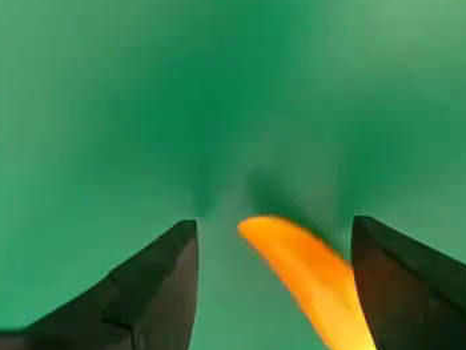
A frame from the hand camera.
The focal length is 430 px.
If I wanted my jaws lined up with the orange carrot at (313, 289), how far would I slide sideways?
I'd say 1.2 cm to the right.

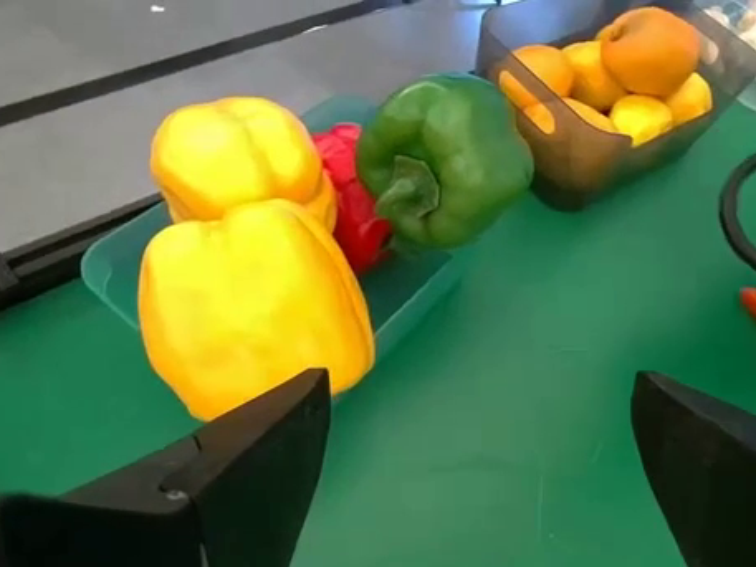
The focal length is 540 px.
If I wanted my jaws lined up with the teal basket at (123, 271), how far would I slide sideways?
I'd say 15.2 cm to the left.

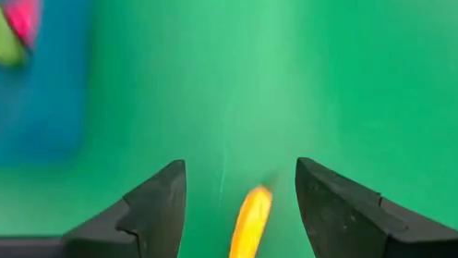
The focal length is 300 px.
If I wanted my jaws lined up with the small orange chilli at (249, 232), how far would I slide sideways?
I'd say 1.1 cm to the right.

